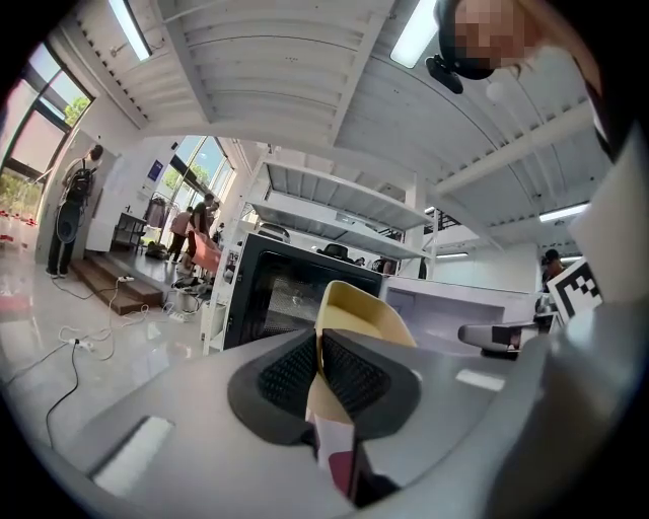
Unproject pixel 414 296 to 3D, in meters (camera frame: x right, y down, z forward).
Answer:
(0.362, 0.157, 0.525)

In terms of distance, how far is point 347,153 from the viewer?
6.310ft

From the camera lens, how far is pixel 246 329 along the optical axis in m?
0.243

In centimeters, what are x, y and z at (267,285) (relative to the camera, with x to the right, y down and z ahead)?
(-9.6, 5.3, 26.5)

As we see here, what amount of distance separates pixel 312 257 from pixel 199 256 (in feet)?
9.337

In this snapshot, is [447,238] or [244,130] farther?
[447,238]

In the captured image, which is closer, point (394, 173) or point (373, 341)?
point (373, 341)

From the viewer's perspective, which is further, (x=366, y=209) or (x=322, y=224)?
(x=366, y=209)

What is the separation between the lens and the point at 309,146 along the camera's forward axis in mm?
1851

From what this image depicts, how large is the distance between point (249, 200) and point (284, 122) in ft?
4.897

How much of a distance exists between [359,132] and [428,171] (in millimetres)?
1266

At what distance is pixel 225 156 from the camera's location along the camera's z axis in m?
4.854

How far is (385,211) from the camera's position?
64.07 inches

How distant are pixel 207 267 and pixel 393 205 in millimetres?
2951

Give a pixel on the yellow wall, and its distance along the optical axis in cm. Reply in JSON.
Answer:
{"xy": [359, 309], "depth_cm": 20.8}

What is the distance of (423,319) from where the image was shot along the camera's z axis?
49.6 cm

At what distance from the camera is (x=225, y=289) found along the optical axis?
3.866ft

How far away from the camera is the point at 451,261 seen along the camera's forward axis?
351.5cm
